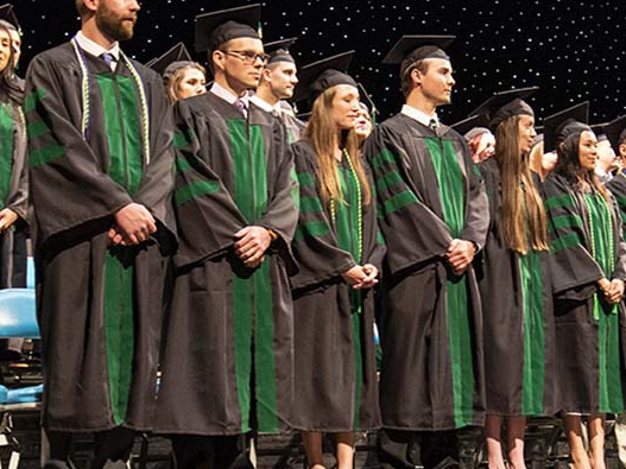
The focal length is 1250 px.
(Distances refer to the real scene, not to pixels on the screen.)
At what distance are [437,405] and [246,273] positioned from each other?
1114 mm

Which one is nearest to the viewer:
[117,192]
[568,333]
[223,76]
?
[117,192]

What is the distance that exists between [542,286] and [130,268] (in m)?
2.23

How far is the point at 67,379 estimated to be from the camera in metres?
4.17

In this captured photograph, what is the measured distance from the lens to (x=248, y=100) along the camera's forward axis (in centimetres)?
503

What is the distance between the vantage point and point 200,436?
452cm

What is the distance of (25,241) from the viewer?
21.7ft

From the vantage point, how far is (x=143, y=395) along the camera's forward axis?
14.0 ft

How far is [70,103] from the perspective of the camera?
4334 mm

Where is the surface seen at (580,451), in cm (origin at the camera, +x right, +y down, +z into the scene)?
(127, 103, 589)

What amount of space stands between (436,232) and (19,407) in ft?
6.03

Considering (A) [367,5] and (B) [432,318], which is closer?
(B) [432,318]

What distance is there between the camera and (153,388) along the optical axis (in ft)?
14.2

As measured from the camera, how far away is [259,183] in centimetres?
478

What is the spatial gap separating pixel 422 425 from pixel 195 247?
1325mm

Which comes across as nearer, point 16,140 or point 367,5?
point 16,140

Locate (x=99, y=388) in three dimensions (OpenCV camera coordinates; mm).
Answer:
(-700, 507, 4161)

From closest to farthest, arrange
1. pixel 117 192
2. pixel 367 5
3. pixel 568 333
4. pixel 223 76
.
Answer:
pixel 117 192 → pixel 223 76 → pixel 568 333 → pixel 367 5

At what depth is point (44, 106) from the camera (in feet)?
14.1

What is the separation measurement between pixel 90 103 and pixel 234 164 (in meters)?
0.64

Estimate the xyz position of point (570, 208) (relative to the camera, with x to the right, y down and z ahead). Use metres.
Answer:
(1.24, -0.13, 5.99)

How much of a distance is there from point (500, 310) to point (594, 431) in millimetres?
908

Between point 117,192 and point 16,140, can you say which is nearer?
point 117,192
